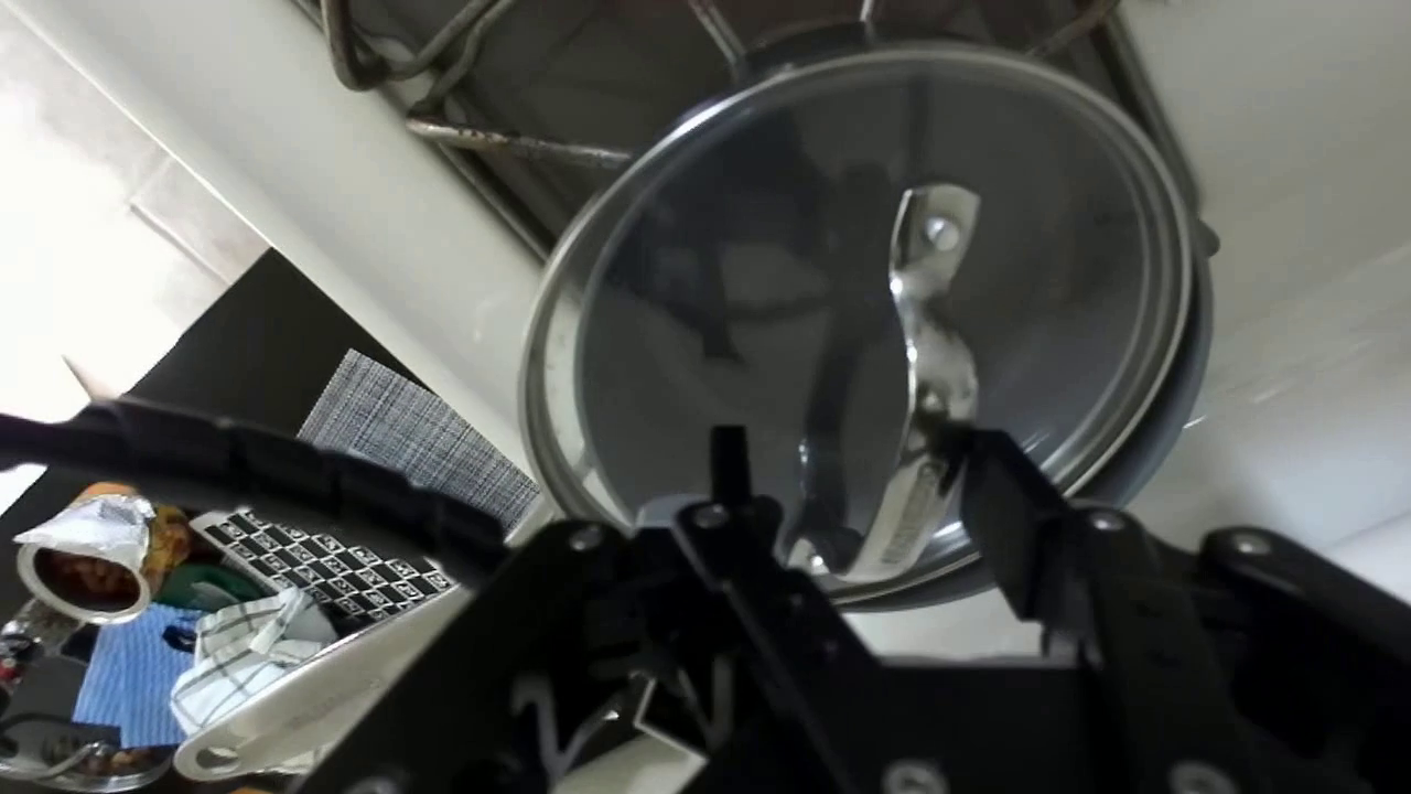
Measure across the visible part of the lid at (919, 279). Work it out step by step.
Real size: about 15.7 cm
Opposite edges: (528, 346), (1188, 234)
Apparent size = sqrt((1188 - 528)^2 + (346 - 234)^2) = 669 px
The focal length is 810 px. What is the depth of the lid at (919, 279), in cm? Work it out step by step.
Distance from the camera = focal length * real size / apparent size = 810 * 15.7 / 669 = 19.0 cm
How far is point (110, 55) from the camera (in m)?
0.276
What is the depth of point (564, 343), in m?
0.193
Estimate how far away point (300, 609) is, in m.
0.609
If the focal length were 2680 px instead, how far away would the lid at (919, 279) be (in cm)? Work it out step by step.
Distance from the camera = focal length * real size / apparent size = 2680 * 15.7 / 669 = 62.9 cm
